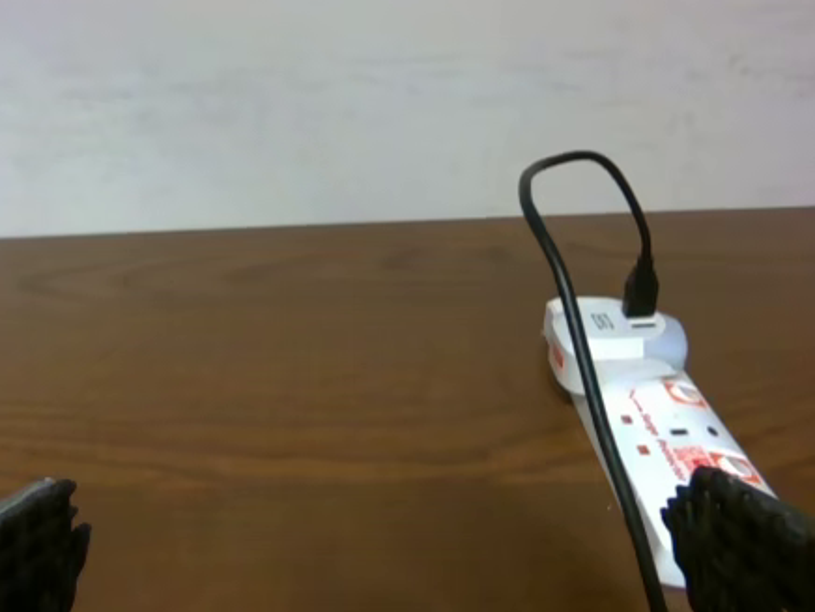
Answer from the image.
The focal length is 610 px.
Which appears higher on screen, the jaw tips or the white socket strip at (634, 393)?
the white socket strip at (634, 393)

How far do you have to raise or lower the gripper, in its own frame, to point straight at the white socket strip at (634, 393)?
down 10.3 cm

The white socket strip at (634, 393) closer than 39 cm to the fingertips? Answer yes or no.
yes

